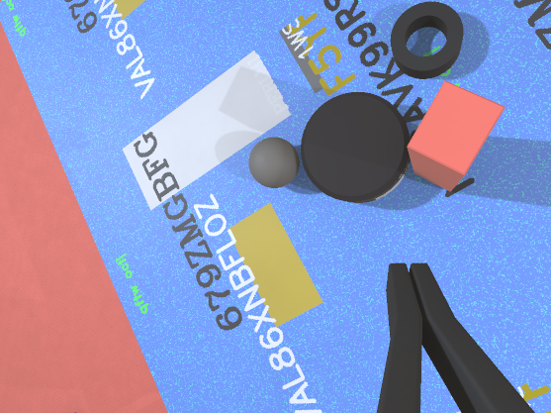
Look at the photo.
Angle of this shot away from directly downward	22°
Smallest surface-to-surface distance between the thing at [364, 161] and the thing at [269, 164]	0.006 meters
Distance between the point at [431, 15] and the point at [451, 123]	0.151 meters
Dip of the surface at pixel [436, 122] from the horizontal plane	0°
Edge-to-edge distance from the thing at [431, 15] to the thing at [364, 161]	0.031 meters
